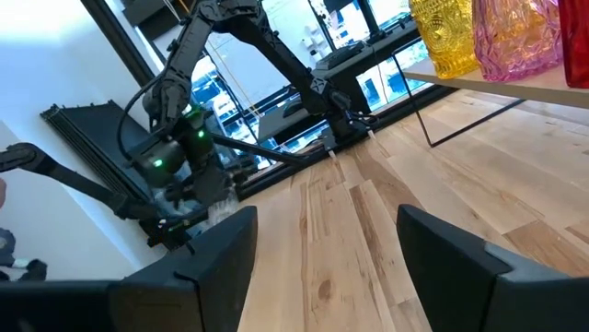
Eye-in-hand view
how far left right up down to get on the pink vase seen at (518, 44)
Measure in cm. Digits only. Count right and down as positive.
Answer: [15.5, -6.3]
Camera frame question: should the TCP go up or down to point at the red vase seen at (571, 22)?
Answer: up
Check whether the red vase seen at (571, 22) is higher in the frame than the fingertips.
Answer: yes
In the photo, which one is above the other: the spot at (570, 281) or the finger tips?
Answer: the finger tips
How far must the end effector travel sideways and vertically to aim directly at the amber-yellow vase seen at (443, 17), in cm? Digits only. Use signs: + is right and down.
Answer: [13.8, -9.3]
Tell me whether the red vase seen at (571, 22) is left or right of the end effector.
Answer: right
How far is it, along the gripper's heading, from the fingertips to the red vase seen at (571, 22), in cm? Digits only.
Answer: 8.9
